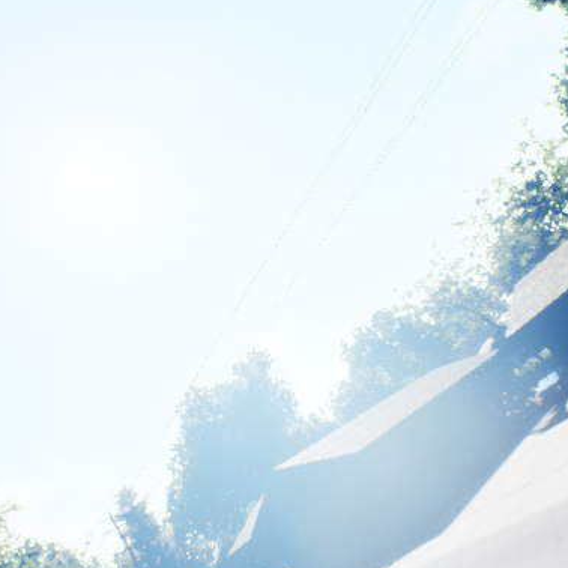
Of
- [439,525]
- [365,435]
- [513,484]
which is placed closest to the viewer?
[513,484]

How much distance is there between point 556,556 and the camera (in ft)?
31.4

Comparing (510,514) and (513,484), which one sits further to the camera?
(513,484)

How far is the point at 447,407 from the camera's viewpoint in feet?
105

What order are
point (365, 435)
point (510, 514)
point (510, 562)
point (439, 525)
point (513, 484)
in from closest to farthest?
point (510, 562), point (510, 514), point (513, 484), point (439, 525), point (365, 435)

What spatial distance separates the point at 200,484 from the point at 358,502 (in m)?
55.0

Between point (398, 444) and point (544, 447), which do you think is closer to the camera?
point (544, 447)

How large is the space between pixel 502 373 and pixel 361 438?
17.9 metres

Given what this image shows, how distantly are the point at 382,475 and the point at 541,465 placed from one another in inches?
368

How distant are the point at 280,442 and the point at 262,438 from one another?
4.93m

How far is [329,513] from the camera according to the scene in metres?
26.2

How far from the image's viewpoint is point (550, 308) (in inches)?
963

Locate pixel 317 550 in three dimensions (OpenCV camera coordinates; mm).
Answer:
(2020, 16211, 27323)

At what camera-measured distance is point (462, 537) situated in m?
15.3

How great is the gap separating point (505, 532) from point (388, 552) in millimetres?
9156

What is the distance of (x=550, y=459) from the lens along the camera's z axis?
1734cm

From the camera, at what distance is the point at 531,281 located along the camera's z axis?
92.0ft

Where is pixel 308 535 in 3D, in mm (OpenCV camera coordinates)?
(1484, 15432, 27634)

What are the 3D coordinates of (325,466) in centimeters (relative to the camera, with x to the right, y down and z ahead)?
(227, 1032, 2588)

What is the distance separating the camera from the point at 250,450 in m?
74.3

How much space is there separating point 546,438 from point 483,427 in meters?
11.3

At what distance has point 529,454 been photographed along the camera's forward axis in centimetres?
2044

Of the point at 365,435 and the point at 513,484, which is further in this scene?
the point at 365,435
